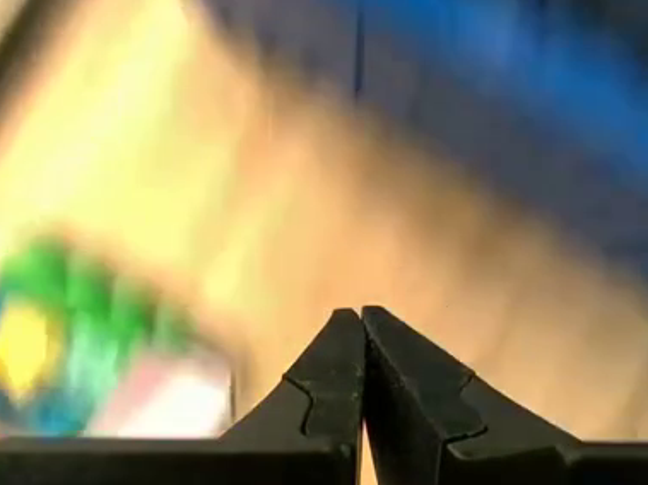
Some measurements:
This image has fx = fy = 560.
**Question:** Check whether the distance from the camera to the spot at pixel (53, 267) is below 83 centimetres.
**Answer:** yes

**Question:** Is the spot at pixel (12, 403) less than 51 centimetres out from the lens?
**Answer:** yes

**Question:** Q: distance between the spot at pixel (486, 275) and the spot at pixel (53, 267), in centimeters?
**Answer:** around 27.1 centimetres

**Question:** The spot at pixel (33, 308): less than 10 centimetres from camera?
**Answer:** no

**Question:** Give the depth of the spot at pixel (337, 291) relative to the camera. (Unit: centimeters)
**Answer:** around 35.3 centimetres

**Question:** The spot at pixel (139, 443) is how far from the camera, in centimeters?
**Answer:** around 3.6 centimetres

